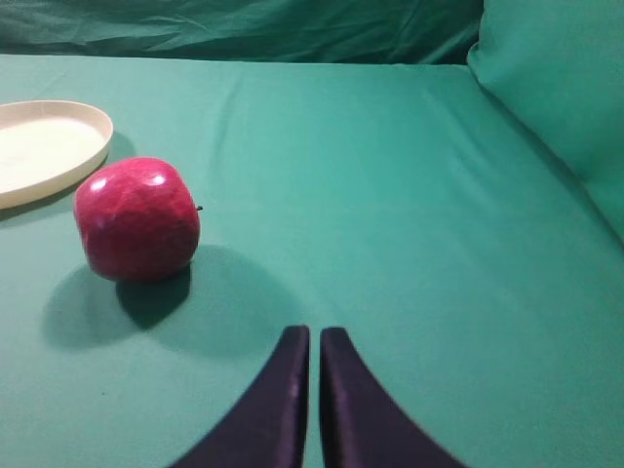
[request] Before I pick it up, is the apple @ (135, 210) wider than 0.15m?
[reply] No.
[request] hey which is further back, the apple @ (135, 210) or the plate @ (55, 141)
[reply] The plate.
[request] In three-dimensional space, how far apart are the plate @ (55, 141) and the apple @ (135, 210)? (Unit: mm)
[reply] 255mm.
